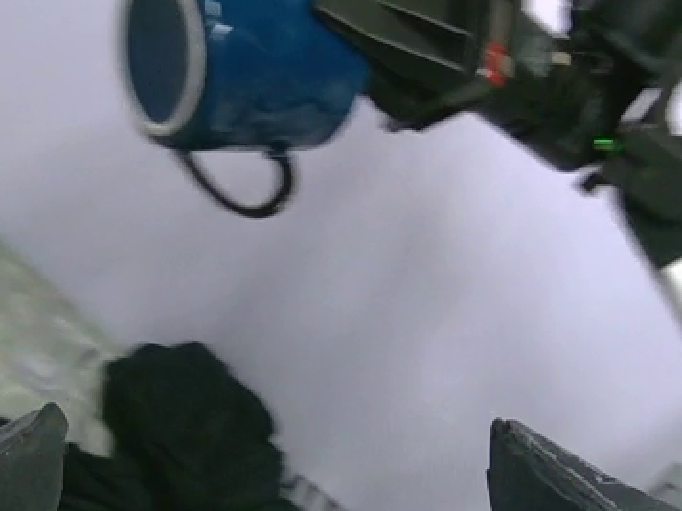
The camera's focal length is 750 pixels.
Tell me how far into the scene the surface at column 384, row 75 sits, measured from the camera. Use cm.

Close to 36.3 cm.

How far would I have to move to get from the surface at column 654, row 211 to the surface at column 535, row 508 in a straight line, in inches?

Around 13.3 in.

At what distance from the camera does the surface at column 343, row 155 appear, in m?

The surface at column 343, row 155 sits about 0.736 m away.

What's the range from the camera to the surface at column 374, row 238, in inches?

29.6 in.

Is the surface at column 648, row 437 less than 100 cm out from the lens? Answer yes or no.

Yes.

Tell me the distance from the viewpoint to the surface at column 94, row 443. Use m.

It's about 0.632 m away.

